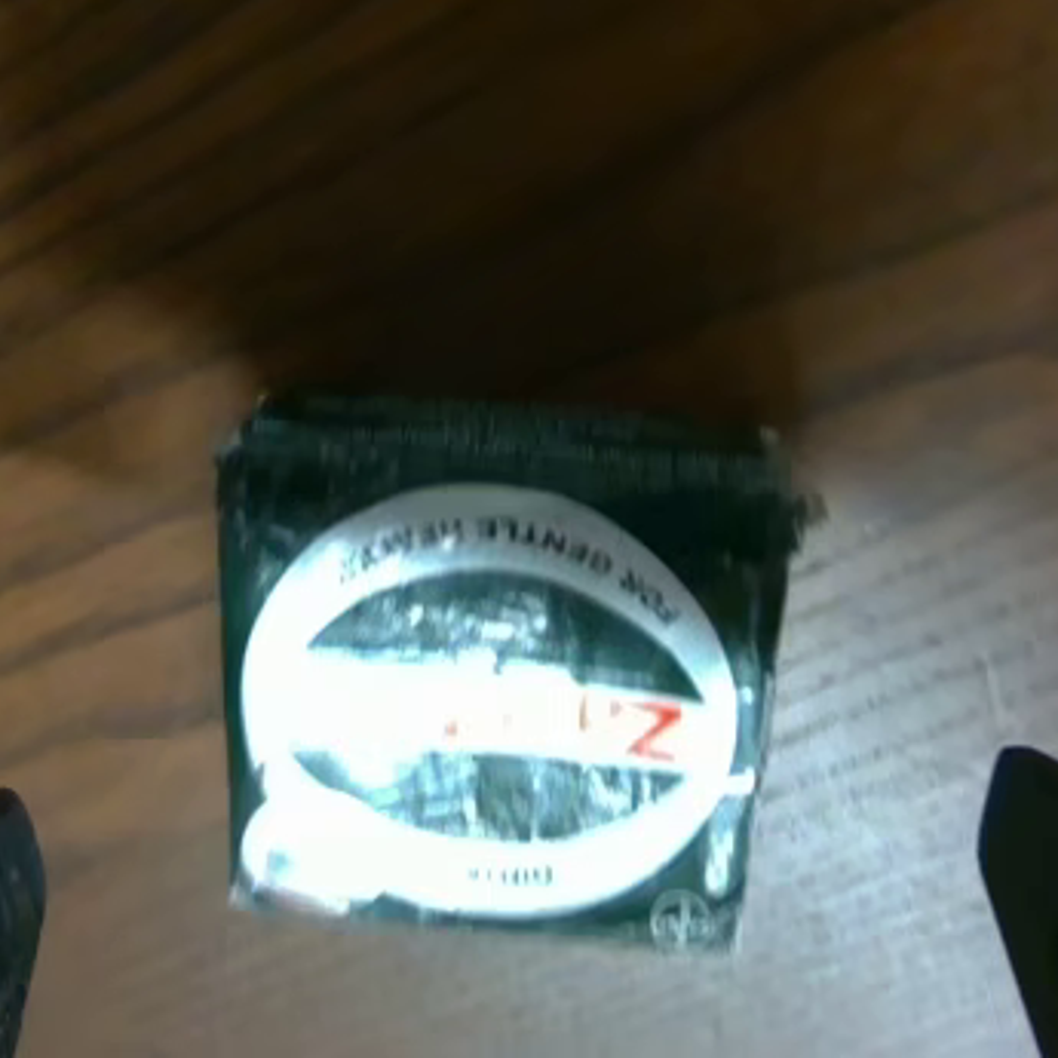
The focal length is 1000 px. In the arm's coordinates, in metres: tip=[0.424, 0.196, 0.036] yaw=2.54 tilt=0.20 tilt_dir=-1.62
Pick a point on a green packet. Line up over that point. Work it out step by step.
Green packet: at (507, 565)
Spot straight below the gripper: (505, 766)
Error right in the image ≈ 0.000 m
Error up in the image ≈ 0.024 m
Image right, in the arm's axes = (cos(yaw), sin(yaw)) = (cos(2.54), sin(2.54)) = (-0.824, 0.566)
Image up, in the arm's axes = (-sin(yaw), cos(yaw)) = (-0.566, -0.824)
Move = error right × image right + error up × image up = 0.000 × (-0.824, 0.566) + 0.024 × (-0.566, -0.824) = (-0.014, -0.020) m
Target = tip + move = (0.424, 0.196) + (-0.014, -0.020) = (0.410, 0.176) m
Distance to move = √((-0.014)² + (-0.020)²) = 0.024 m
Lined up before the move (within 0.02 m)? 0.024 ≥ 0.02, so no
